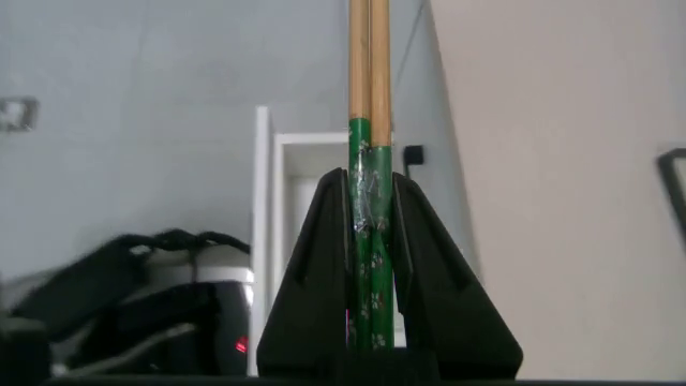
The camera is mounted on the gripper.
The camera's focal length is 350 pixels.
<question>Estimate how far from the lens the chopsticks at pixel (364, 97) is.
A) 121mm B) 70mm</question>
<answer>A</answer>
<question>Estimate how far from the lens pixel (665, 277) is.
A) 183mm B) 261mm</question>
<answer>B</answer>
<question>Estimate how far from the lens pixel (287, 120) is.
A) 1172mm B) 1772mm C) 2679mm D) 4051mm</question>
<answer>A</answer>
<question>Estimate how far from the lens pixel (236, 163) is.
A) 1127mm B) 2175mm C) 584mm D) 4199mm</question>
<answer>A</answer>
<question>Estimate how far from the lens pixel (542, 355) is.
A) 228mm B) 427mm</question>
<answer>A</answer>
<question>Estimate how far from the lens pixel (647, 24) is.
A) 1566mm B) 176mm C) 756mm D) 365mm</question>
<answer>D</answer>
